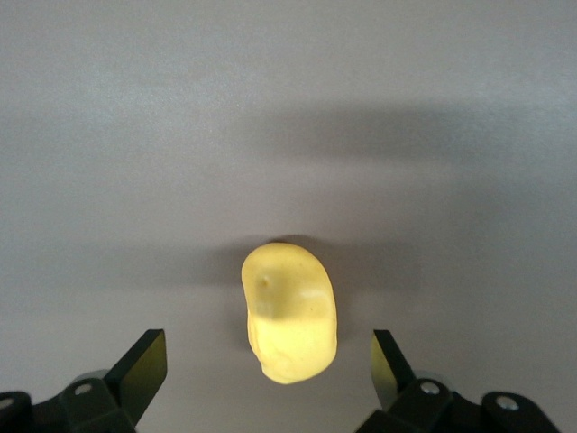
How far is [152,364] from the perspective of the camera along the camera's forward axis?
137 millimetres

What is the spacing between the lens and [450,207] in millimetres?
216

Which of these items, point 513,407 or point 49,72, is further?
point 49,72

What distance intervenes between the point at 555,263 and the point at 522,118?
9.7cm

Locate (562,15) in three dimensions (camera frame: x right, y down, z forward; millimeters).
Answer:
(146, -110, 187)

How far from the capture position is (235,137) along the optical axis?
21.0 centimetres

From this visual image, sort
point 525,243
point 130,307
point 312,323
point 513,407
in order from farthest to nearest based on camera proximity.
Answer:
point 130,307
point 525,243
point 312,323
point 513,407

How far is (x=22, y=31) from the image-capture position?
0.198 meters

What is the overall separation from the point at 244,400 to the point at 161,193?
6.43 inches

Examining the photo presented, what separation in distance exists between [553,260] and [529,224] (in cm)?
3.0

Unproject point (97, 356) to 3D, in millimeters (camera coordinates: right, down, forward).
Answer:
(-142, 100, 254)

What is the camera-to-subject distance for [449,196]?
0.214 meters

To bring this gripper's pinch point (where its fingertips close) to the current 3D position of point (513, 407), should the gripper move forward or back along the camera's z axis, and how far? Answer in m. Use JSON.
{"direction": "back", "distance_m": 0.071}

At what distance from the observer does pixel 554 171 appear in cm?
20.8

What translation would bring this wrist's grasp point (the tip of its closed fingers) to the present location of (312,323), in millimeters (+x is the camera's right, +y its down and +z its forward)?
(22, -6, 27)

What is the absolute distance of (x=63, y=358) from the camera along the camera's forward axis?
0.256 meters

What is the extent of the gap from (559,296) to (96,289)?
312 millimetres

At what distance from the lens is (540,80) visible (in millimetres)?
196

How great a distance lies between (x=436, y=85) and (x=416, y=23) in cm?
3.5

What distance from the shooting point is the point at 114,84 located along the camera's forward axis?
0.204 meters

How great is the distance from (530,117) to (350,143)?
105 millimetres

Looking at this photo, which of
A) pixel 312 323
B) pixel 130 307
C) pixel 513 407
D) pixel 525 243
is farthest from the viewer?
pixel 130 307

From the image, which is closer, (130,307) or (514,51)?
(514,51)

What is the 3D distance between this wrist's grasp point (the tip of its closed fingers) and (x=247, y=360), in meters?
0.096

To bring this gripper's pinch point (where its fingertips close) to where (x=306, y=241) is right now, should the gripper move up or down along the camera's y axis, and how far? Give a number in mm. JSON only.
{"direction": "up", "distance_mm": 49}

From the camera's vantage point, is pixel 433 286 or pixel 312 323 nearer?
pixel 312 323

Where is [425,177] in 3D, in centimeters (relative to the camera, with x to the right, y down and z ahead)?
(8.1, -2.6, 21.2)
